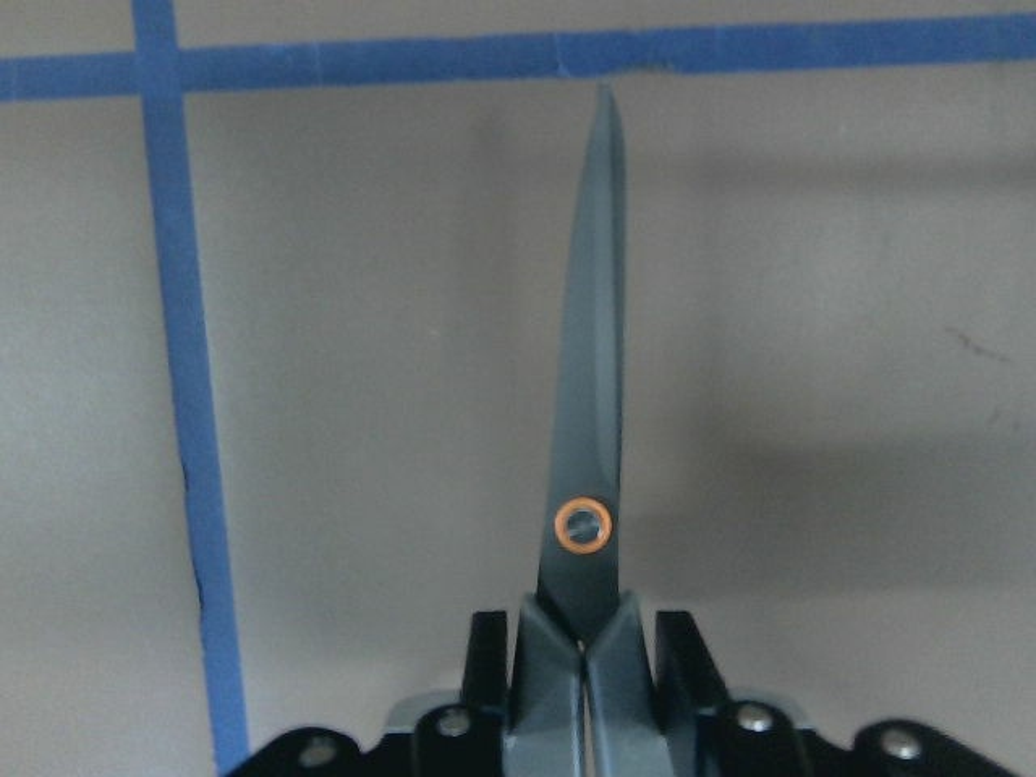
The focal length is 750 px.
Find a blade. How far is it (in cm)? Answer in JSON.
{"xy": [577, 591], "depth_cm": 14.1}
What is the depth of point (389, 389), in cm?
18.4
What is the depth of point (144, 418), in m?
0.187
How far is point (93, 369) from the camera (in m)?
0.186
